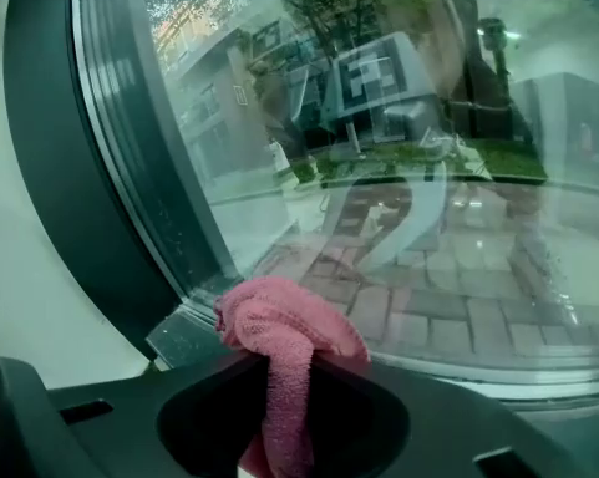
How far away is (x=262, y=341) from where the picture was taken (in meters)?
0.084

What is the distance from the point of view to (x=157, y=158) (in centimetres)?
21.3

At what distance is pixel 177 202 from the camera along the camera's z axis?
0.803 feet

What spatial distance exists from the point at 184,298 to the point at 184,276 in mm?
32

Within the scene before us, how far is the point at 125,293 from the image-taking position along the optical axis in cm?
17.3

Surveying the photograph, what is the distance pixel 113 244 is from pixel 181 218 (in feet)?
0.335

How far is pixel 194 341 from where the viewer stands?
0.582ft

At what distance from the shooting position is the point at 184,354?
0.534ft

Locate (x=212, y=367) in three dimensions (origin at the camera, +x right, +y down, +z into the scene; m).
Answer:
(-0.036, 0.053, 0.063)

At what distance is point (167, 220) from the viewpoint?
0.229m

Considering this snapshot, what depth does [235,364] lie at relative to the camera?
68 millimetres

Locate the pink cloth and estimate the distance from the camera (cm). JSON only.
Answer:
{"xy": [285, 320], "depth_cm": 9.0}

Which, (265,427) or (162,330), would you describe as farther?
(162,330)

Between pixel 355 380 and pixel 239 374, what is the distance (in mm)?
47

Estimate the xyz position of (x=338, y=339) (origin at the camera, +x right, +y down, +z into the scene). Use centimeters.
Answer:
(2.1, 5.3, 9.0)

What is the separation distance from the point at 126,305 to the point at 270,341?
225mm

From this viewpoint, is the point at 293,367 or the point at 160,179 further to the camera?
the point at 160,179
